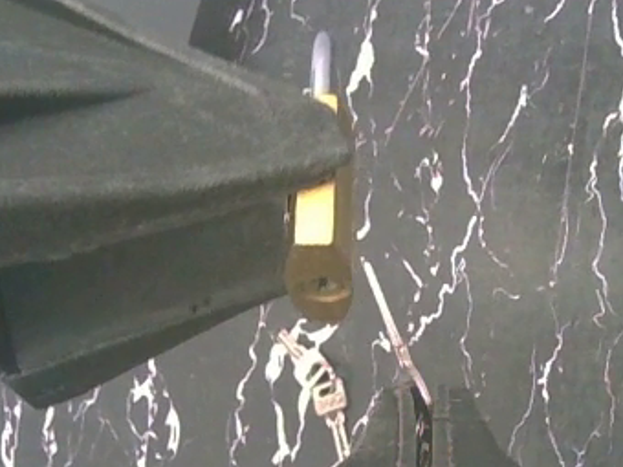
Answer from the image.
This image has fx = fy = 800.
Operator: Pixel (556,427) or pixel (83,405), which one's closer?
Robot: pixel (556,427)
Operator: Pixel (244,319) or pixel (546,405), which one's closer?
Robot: pixel (546,405)
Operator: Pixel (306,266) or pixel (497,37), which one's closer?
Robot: pixel (306,266)
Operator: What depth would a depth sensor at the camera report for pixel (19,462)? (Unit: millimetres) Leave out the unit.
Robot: 574
